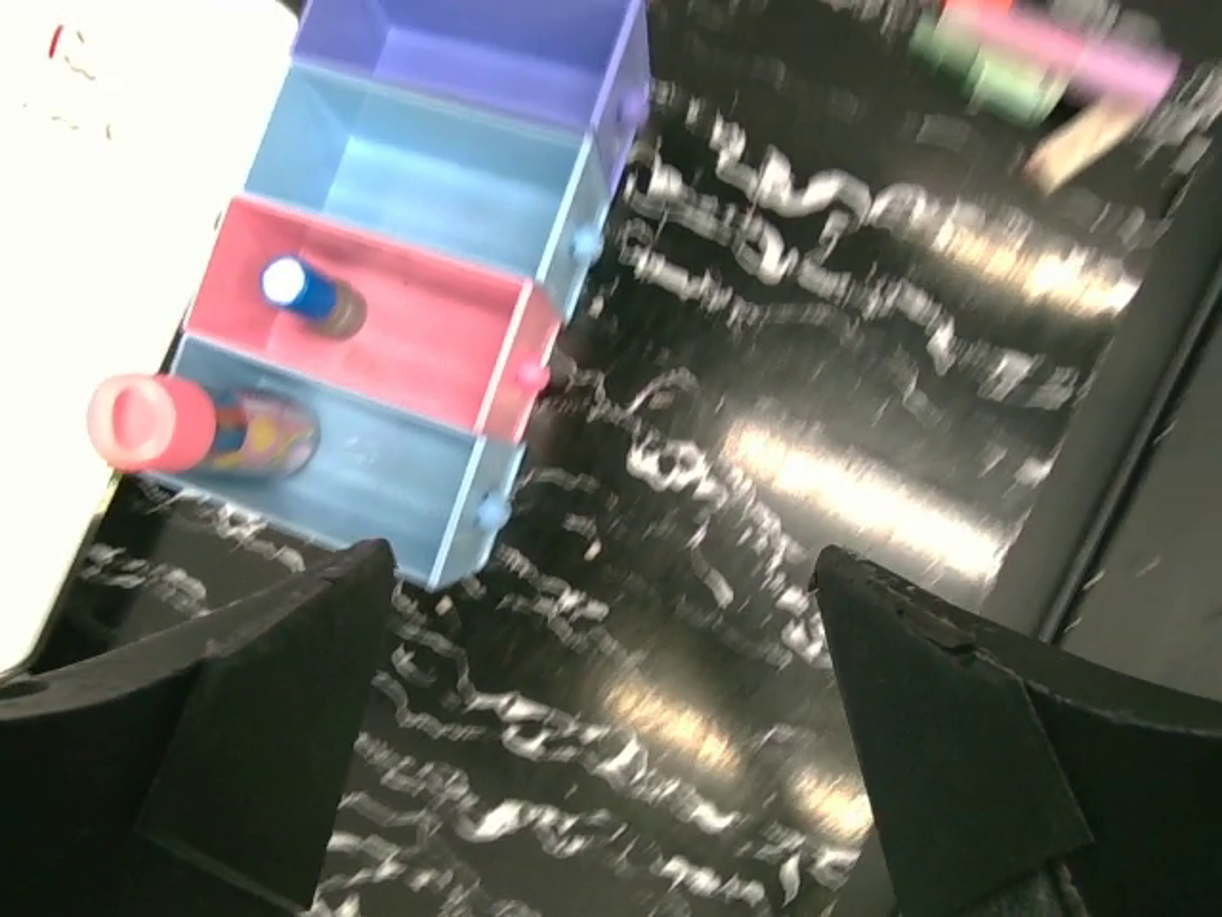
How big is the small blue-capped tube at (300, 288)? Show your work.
Actual size ~ 6.3 cm
Opposite edges: (264, 267), (361, 325)
Size in the image = sqrt((361 - 264)**2 + (325 - 267)**2) = 113 px
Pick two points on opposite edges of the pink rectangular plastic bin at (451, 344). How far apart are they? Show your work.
Actual size ~ 18.0 cm
Opposite edges: (210, 261), (545, 372)
Size in the image = sqrt((545 - 210)**2 + (372 - 261)**2) = 353 px
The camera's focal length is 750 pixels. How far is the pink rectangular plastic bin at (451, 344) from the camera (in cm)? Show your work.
Depth = focal length * actual size / size in the image = 750 * 18.0 / 353 = 38.2 cm
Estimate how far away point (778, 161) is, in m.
0.41
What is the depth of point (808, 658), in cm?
39.5
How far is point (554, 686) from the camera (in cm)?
40.9
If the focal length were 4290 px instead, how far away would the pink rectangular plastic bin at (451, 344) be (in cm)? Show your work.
Depth = focal length * actual size / size in the image = 4290 * 18.0 / 353 = 218.8 cm
